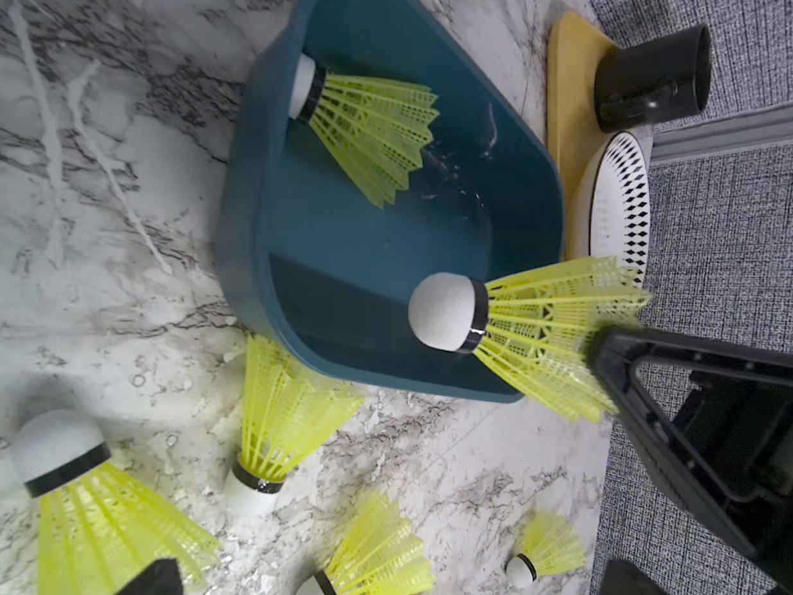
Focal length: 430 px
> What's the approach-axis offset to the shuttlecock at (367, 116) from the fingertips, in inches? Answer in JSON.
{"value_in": 6.6}
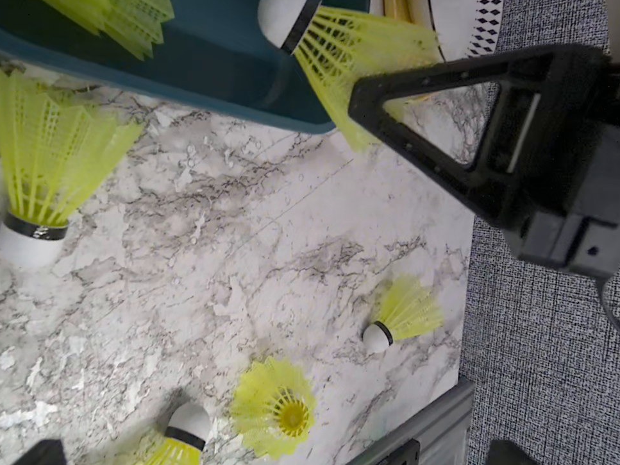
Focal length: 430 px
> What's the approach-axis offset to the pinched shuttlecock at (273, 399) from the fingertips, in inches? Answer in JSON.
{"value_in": 6.8}
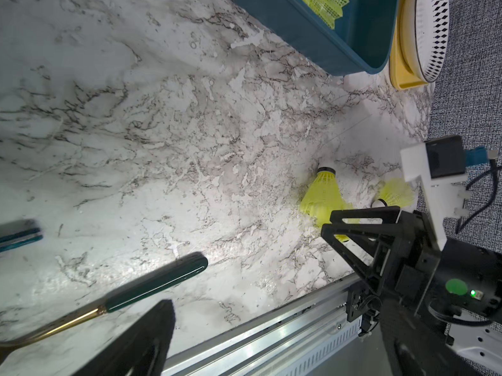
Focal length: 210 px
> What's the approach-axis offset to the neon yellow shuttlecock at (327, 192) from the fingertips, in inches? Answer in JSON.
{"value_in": 7.3}
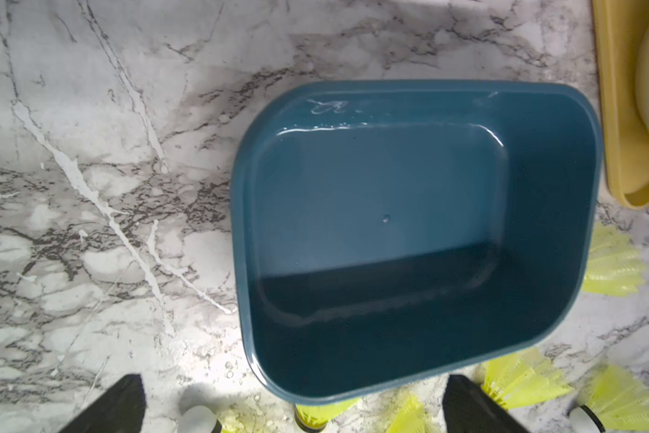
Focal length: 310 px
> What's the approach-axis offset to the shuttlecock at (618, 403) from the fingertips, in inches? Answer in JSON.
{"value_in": 5.7}
